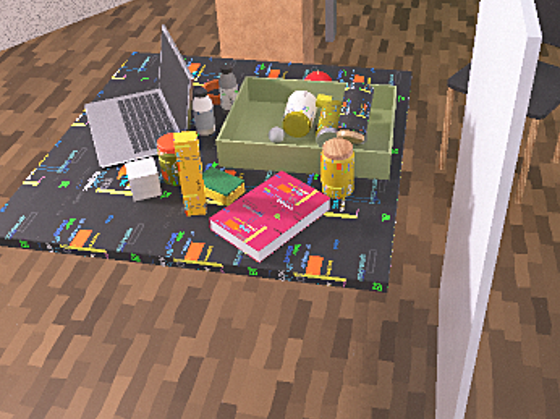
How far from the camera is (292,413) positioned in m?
2.12

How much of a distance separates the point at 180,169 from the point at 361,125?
16.74 inches

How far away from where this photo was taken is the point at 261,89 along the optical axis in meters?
1.76

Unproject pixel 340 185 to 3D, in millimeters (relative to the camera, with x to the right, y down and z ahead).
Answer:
(131, -53, 1431)

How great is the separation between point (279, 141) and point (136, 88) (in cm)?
50.9

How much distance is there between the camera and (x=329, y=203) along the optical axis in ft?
4.68

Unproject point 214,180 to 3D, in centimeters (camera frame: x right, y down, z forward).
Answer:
(-14.5, -6.6, 148.0)

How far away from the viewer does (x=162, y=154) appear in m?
1.47

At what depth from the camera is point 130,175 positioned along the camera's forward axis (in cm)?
146.0

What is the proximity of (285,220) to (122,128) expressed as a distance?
1.879 ft

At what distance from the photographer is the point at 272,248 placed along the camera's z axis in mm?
1341

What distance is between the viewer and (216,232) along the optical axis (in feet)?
4.59

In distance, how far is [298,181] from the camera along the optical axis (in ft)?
4.81

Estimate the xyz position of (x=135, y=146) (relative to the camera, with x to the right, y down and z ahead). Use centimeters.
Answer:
(-35.3, -15.6, 163.0)

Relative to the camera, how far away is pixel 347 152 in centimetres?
138.7
